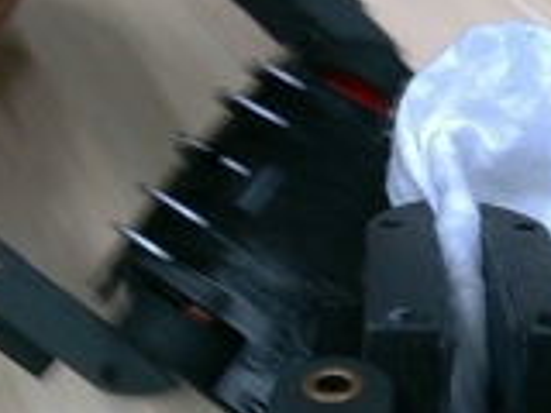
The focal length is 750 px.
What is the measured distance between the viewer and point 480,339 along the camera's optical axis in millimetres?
86

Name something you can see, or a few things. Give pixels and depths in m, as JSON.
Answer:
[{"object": "car", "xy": [249, 263], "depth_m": 0.124}]

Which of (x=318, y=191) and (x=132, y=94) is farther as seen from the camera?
(x=132, y=94)

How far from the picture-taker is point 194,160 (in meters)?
0.134

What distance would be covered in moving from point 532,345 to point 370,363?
0.016 metres

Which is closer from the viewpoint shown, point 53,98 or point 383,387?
point 383,387

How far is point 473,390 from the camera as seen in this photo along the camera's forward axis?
3.32 inches

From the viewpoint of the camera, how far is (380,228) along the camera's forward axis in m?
0.092

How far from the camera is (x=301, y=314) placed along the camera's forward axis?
0.115 meters

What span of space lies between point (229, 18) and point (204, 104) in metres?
0.035

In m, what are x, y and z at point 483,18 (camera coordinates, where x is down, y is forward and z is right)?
(-0.053, 0.205, 0.059)

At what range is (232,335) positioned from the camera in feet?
0.400

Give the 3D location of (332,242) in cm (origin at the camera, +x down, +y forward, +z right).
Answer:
(0.5, 11.4, 0.9)

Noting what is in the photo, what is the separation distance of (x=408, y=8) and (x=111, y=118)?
88 mm

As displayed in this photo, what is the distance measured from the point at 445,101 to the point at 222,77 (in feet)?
0.349

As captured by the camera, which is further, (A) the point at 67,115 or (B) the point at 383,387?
(A) the point at 67,115

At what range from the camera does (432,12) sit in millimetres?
210

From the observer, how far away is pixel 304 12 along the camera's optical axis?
143mm
